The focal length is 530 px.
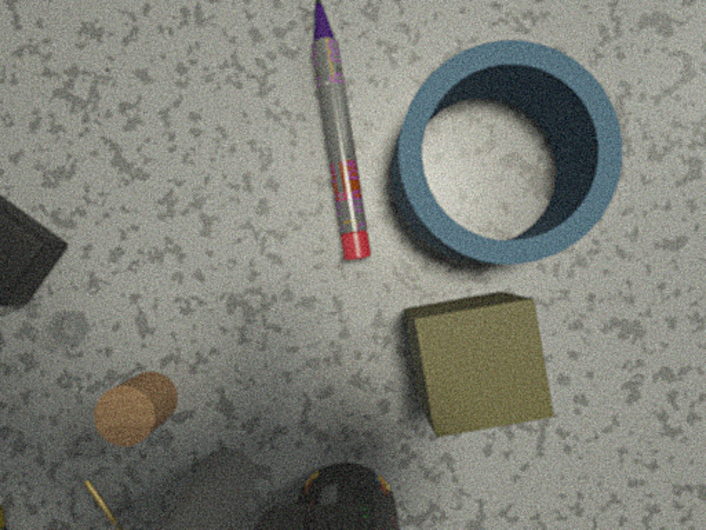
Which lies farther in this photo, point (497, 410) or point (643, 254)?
point (643, 254)

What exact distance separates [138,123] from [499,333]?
0.209 m

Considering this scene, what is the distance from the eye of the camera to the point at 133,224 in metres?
0.277

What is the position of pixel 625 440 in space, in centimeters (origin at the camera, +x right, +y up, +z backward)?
(14.3, -9.2, -27.7)

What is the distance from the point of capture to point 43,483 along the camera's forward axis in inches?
10.95

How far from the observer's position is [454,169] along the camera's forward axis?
276mm

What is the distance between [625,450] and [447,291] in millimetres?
125

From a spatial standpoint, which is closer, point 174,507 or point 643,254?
point 174,507

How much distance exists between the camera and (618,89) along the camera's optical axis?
10.83 inches

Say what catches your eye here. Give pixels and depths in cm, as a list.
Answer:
- cylinder (213,494): 22.6 cm
- block (479,362): 22.5 cm
- nut (59,331): 27.3 cm
- marker (339,138): 26.1 cm

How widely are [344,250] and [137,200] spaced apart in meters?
0.112

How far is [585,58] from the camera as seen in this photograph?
27.5cm

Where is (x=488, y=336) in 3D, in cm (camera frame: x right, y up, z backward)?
(5.8, -3.0, -22.5)

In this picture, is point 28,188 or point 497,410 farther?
point 28,188

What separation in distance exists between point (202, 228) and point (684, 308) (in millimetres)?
256

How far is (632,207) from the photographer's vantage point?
0.905 feet

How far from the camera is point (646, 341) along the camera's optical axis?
0.277 metres

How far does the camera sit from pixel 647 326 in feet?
0.907
